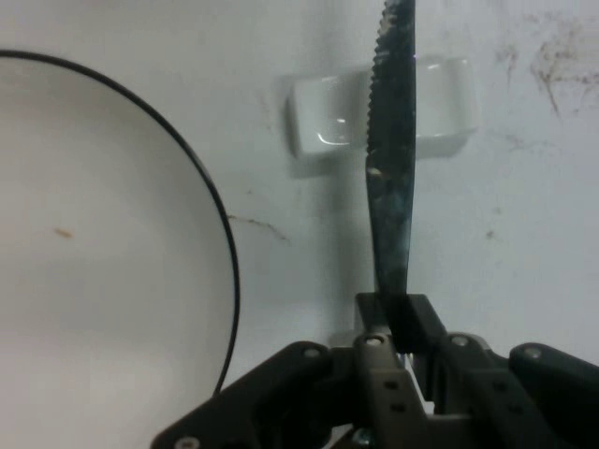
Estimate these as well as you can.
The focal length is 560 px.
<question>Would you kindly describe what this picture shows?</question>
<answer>A black gripper holds a serrated knife above a white surface with brown smudges, with a small white rectangular object beneath the blade and part of a white, dark-rimmed round item on the left.</answer>
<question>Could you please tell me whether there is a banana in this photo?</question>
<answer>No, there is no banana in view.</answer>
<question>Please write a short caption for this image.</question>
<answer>Robot gripper holding a serrated knife</answer>
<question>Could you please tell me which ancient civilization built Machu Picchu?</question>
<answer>Machu Picchu was built by the Inca civilization.</answer>
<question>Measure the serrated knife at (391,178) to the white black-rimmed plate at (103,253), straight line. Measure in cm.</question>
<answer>12.4 cm</answer>
